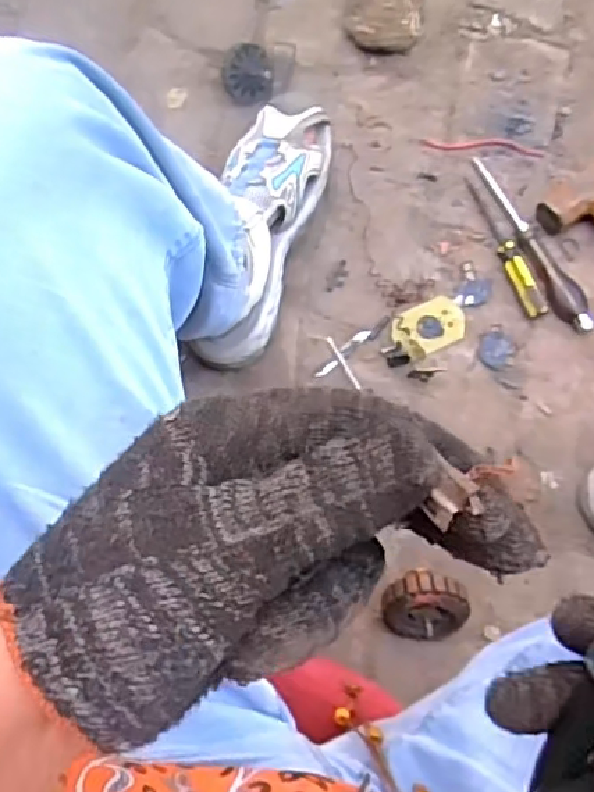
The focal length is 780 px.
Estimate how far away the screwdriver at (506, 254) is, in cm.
79.0
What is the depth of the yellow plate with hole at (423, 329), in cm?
78.5
